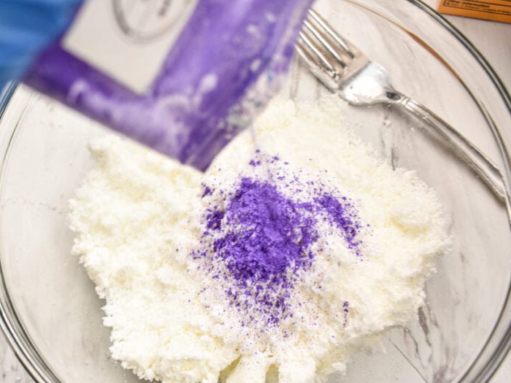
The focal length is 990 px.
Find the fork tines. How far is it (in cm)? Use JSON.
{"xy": [325, 49], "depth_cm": 54.4}
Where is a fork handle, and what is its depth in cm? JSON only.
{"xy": [455, 142], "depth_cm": 53.7}
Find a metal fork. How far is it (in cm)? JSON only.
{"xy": [379, 90], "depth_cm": 54.4}
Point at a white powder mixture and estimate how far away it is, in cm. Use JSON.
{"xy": [198, 306], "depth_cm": 49.5}
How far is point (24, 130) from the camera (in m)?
0.546
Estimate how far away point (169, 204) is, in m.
0.503
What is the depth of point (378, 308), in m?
0.486
